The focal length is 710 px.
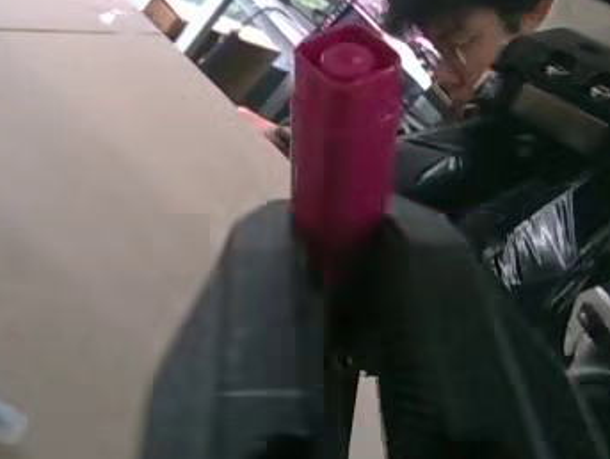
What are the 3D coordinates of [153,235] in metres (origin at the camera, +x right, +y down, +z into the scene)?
(-0.080, 0.003, 0.369)

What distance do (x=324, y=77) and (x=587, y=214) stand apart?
9.9cm

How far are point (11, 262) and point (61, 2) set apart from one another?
11.79 inches

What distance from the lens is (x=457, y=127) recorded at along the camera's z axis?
0.509 feet

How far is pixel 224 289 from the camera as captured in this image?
76 millimetres

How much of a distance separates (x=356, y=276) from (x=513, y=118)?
0.269 ft

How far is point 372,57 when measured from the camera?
0.252ft

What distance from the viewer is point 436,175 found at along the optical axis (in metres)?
0.14

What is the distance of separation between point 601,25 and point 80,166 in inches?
11.19

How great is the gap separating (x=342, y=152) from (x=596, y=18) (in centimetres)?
9.4

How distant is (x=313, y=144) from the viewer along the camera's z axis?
0.258 ft

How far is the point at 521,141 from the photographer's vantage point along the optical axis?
0.504ft

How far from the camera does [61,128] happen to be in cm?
37.8

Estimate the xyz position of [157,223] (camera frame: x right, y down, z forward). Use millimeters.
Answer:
(-81, -4, 380)

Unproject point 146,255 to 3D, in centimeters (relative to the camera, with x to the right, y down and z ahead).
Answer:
(-7.9, 1.3, 34.9)

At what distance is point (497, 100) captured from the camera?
0.15m

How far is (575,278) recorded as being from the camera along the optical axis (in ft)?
0.52
